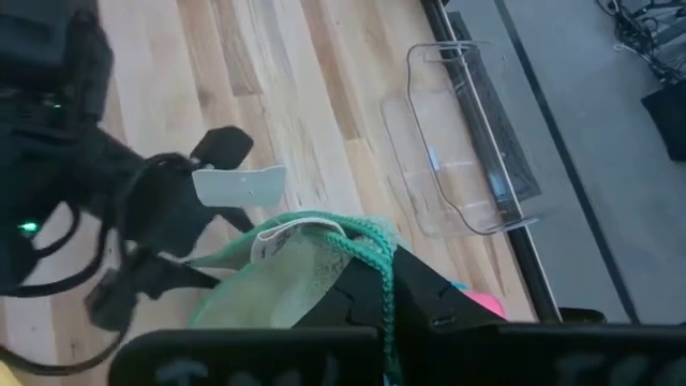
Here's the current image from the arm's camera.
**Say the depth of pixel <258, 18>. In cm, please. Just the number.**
50.0

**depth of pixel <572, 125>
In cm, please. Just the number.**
206.0

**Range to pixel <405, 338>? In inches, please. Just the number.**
3.0

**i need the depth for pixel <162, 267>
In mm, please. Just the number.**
266

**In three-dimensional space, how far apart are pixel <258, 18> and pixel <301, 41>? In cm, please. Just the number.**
6.8

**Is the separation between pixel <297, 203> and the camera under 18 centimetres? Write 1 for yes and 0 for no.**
0

